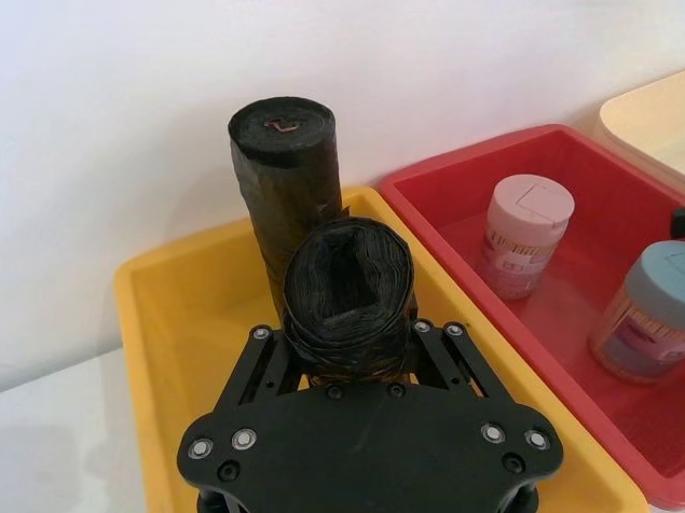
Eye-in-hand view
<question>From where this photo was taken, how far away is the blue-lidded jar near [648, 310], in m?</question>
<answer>0.231 metres</answer>
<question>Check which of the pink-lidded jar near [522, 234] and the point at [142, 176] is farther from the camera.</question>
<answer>the pink-lidded jar near [522, 234]</answer>
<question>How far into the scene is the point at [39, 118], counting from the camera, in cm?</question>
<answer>18.6 centimetres</answer>
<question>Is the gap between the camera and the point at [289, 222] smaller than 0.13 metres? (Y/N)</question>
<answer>N</answer>
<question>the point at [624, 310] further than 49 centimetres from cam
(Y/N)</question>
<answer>N</answer>
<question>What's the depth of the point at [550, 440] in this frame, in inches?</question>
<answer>4.1 inches</answer>
